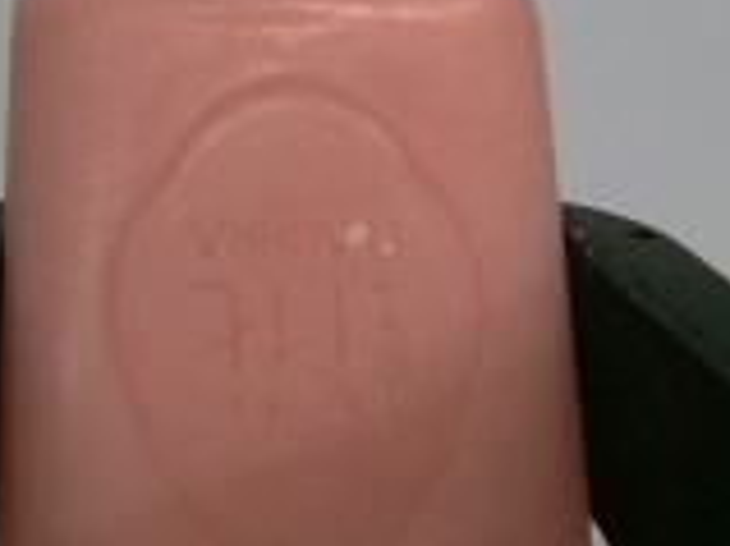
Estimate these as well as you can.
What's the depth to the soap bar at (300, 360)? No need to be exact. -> roughly 8 cm
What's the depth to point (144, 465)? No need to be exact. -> roughly 8 cm
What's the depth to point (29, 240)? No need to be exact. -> roughly 8 cm
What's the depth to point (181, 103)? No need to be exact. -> roughly 8 cm
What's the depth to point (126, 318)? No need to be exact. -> roughly 8 cm
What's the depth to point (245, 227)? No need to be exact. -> roughly 8 cm
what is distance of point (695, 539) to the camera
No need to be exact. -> roughly 8 cm
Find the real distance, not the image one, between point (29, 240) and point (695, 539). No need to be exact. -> roughly 6 cm
